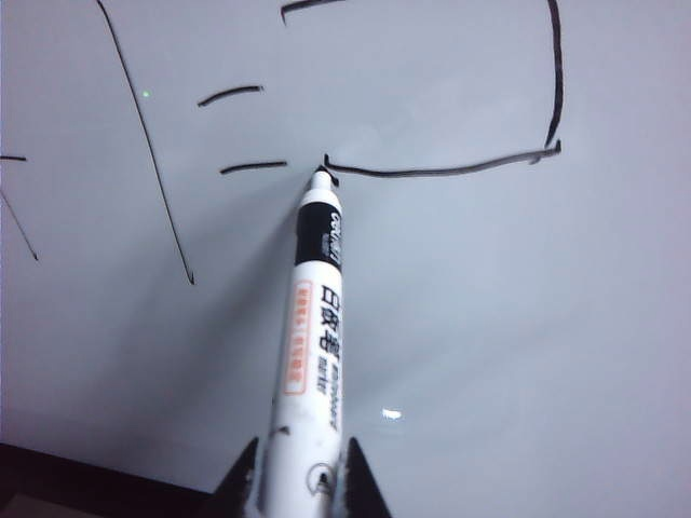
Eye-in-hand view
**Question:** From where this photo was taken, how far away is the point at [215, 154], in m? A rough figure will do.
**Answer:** 0.19 m

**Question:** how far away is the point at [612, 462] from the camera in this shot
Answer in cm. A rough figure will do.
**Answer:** 24 cm

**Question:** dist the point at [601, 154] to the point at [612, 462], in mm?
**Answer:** 165 mm

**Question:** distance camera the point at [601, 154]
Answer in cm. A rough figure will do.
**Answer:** 15 cm

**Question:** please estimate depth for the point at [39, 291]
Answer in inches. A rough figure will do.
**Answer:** 11 in

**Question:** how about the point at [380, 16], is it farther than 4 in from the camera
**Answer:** yep

